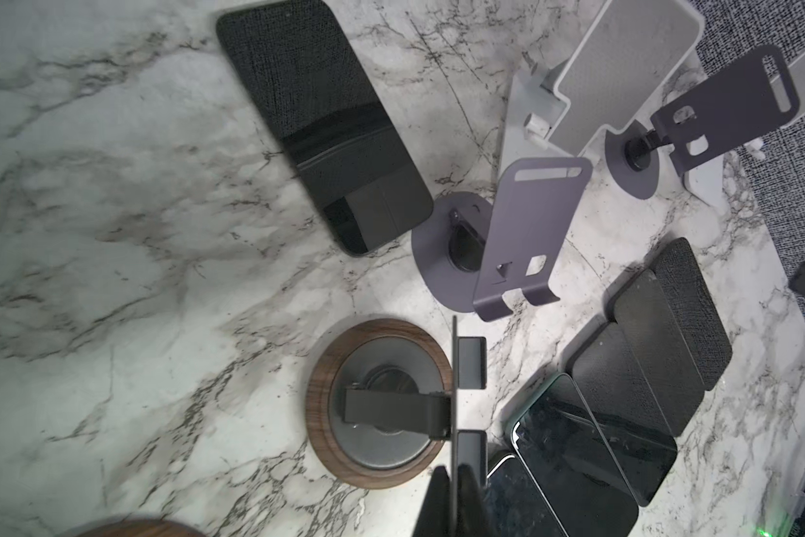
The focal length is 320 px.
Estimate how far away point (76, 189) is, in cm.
15.6
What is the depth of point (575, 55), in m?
0.20
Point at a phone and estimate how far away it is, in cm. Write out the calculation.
Location: (285, 43)
Edge pixels: (280, 143), (373, 89)
Size in pixels = √((373 − 280)² + (143 − 89)²) = 108 px
Real size ≈ 7.2 cm
Distance = focal length × real size / size in pixels = 320 × 7.2 / 108 = 21.3 cm
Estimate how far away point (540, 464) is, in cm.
24.3
